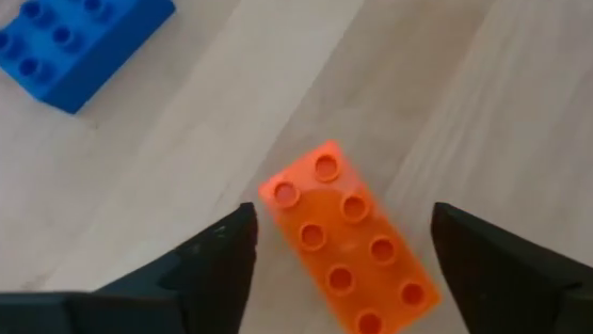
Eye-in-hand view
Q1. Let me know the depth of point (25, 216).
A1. 141 millimeters

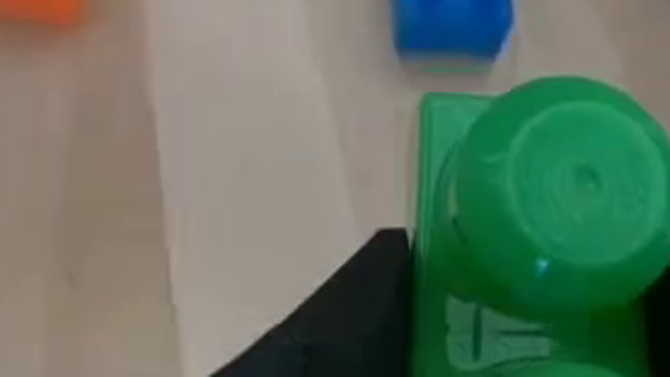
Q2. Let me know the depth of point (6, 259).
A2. 192 millimeters

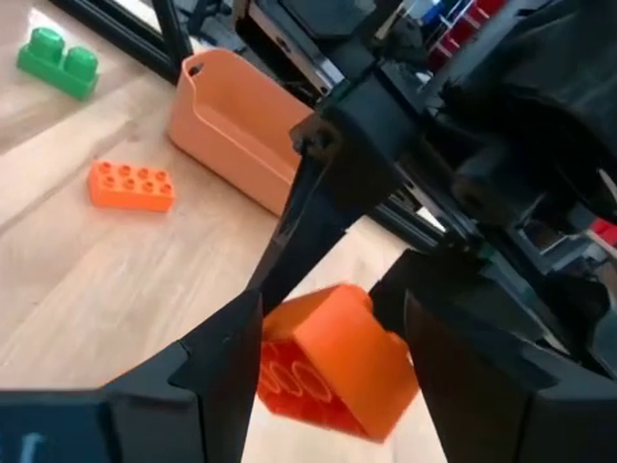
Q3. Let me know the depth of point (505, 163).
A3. 118 millimeters

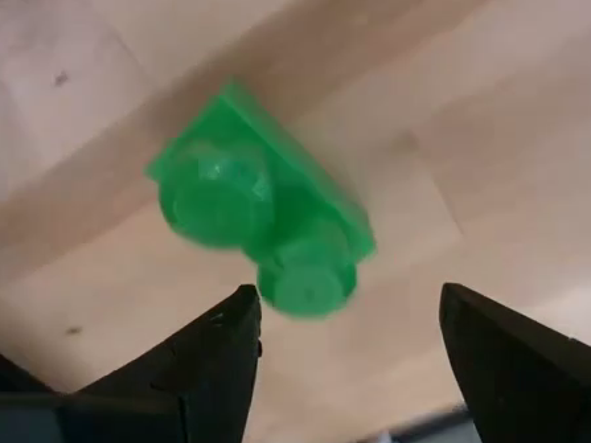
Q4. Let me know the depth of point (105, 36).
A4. 121 millimeters

